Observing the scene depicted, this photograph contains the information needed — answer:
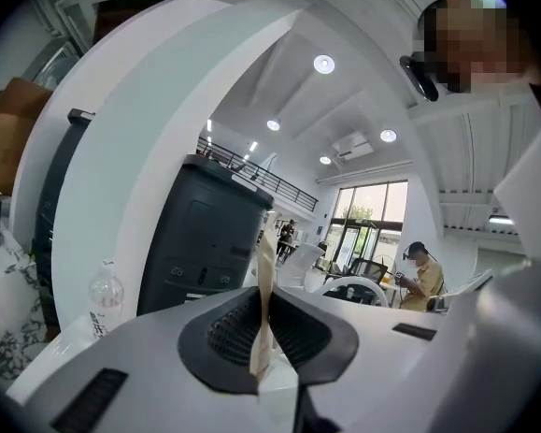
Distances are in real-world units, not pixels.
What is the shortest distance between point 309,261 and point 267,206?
90.5cm

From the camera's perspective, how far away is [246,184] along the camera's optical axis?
1.877ft

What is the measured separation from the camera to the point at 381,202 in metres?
4.66

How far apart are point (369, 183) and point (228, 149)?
6342 mm

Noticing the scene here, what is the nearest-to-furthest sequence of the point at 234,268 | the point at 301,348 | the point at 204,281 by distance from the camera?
1. the point at 301,348
2. the point at 204,281
3. the point at 234,268

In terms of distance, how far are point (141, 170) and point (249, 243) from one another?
22.46 inches

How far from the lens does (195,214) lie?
0.52m

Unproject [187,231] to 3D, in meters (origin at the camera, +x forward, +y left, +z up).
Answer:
(0.506, 0.328, -0.059)

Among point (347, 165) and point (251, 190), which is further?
point (347, 165)

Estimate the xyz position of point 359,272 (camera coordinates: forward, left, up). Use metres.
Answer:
(1.568, -1.134, -0.709)

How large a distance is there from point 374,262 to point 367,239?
144.26 inches

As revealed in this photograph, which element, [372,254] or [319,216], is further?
[319,216]

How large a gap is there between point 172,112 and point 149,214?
0.887ft

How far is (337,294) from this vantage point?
1.54m

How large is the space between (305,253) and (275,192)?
17.085 ft

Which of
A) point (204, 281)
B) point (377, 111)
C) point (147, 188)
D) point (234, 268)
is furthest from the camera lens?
point (377, 111)

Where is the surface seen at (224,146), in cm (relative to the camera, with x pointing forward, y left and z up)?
(567.7, 199.7, 310.4)

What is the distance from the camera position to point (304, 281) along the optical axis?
142.3cm

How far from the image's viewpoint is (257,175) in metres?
6.13

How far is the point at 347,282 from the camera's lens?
0.24 m

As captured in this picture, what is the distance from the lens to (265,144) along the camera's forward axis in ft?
19.05

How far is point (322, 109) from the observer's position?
4186mm

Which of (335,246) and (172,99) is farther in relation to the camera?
(335,246)
